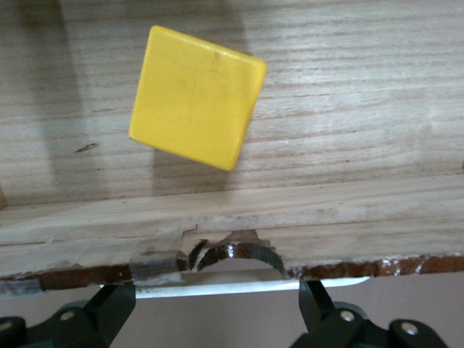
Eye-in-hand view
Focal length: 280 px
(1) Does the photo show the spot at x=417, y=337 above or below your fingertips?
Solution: below
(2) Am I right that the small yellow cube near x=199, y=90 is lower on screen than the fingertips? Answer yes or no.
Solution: no
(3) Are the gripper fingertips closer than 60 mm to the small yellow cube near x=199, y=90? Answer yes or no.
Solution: no
